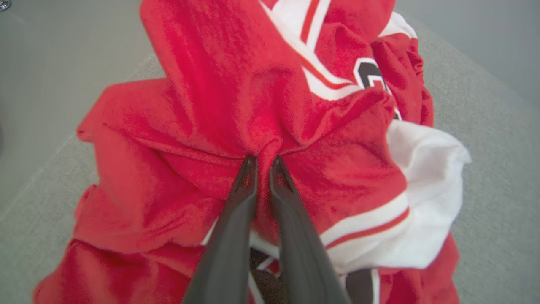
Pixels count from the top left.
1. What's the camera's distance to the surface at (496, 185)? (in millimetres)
161 mm
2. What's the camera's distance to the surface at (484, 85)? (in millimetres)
203 mm
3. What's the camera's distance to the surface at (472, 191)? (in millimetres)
157 mm
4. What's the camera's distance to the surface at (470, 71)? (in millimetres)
207 mm
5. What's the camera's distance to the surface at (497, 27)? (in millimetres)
340 mm
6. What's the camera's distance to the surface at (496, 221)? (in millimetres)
151 mm
